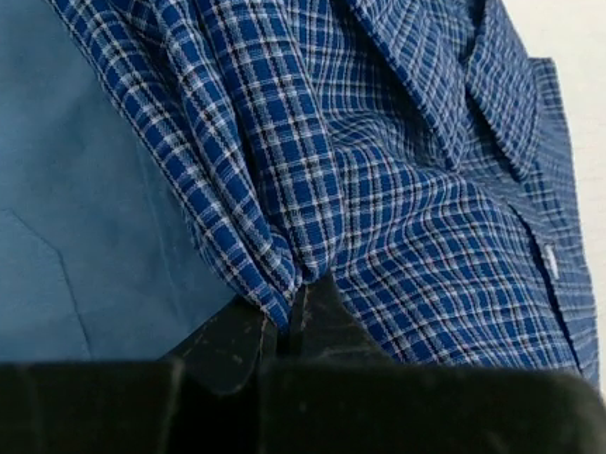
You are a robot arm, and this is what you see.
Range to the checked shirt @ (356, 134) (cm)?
16.6 centimetres
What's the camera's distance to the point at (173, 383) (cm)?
4.1 centimetres
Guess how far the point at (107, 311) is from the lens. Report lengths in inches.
6.6 inches
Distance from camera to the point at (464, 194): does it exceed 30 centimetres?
no
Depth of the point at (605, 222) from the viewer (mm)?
347 millimetres
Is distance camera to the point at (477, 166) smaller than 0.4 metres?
yes
